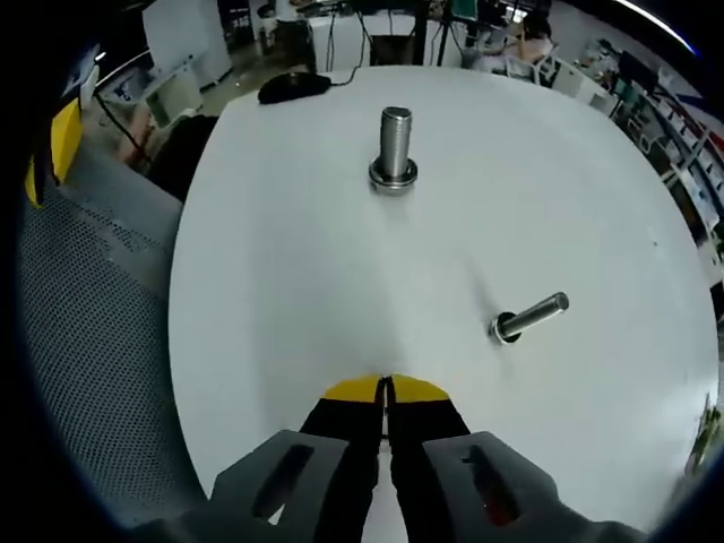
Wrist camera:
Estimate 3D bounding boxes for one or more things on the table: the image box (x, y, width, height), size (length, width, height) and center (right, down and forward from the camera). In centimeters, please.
- silver metal bolt: [491, 292, 78, 51]; [1.6, 1.3, 5.9]; [8.1, 2.5, 10.0] cm

